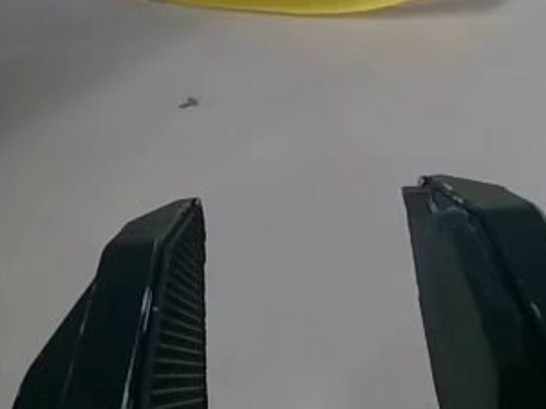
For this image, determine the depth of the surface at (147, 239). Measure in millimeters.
Looks like 78 mm.
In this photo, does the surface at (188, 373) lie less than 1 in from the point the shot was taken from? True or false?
False
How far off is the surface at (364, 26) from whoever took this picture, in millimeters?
The surface at (364, 26) sits about 314 mm away.
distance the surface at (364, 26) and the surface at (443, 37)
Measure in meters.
Around 0.036 m, point to point.
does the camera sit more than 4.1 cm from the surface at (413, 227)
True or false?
True
